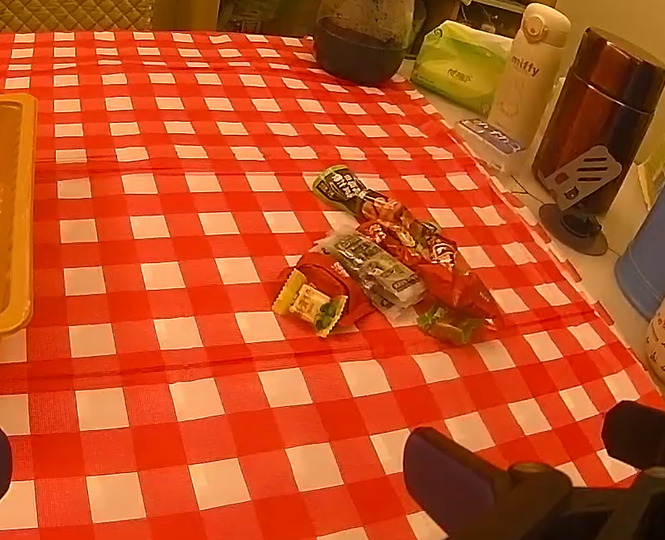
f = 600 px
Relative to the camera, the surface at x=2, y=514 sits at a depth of 24.9 centimeters.
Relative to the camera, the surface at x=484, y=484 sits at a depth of 10.7 centimeters.
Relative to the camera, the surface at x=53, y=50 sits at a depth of 67.6 centimeters.
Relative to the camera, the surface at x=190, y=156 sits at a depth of 53.9 centimeters.
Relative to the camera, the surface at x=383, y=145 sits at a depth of 64.9 centimeters.
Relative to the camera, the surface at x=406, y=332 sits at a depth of 43.4 centimeters.
